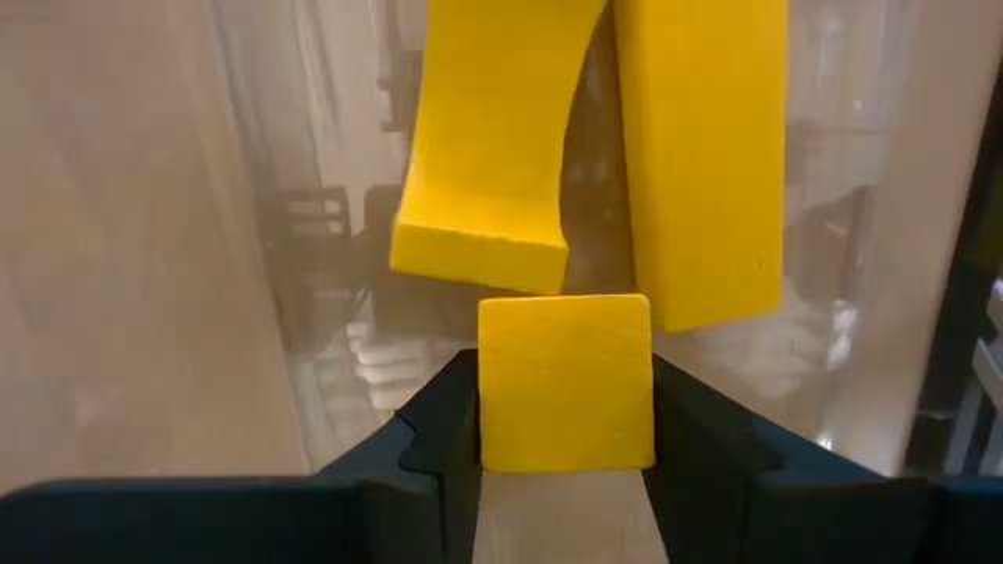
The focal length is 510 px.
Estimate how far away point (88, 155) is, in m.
0.11
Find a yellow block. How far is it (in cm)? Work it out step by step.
Pixel: (563, 423)
Endpoints: (563, 296), (568, 472)
Size in the image = sqrt((568 - 563)^2 + (472 - 296)^2) = 176 px
Actual size ≈ 3.0 cm
Depth = focal length * actual size / size in the image = 510 * 3.0 / 176 = 8.7 cm
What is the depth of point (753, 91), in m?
0.10
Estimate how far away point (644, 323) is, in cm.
8.8
